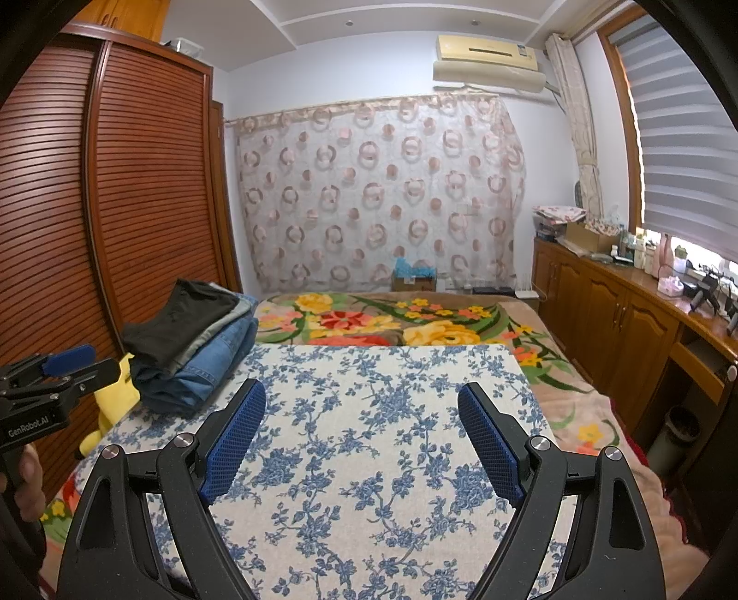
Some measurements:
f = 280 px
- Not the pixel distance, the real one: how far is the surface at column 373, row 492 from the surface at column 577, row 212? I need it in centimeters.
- 216 centimetres.
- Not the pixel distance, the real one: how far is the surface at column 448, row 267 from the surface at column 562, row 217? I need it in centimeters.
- 97 centimetres.
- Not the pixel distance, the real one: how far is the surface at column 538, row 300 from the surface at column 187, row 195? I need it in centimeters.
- 236 centimetres.
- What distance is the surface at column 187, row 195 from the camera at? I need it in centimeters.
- 105 centimetres.
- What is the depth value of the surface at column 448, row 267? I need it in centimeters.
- 212 centimetres.
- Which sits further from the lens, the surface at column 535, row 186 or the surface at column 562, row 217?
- The surface at column 535, row 186.
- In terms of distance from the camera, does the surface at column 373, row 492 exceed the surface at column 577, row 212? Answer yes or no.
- No.
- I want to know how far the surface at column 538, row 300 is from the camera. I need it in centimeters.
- 190 centimetres.
